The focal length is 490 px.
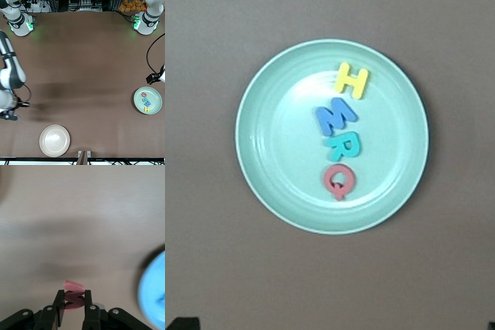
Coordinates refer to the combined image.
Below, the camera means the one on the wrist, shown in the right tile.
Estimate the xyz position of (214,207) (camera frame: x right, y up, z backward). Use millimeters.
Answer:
(-128, -47, -558)

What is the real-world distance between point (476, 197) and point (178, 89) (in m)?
0.343

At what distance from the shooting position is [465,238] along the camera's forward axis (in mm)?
509

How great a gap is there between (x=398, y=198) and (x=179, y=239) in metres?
0.259

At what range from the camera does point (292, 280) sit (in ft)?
1.817

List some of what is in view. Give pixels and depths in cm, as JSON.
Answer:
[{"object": "green plate", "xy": [265, 152], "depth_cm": 52.6}]

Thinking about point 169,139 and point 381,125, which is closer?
point 381,125

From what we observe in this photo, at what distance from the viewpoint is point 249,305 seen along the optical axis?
0.568 meters

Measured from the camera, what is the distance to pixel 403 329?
1.763 feet

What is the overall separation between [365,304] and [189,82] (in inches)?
12.30

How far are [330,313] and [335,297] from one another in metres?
0.021

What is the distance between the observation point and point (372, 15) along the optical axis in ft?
1.619

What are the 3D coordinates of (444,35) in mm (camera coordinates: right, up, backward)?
(116, 131, -483)

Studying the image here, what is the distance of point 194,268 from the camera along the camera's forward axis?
57.4 cm

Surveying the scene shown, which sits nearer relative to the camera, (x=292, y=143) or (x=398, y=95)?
(x=398, y=95)

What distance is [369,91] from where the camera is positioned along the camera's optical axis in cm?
50.0

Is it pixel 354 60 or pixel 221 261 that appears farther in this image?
pixel 221 261

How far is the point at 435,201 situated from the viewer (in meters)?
0.509
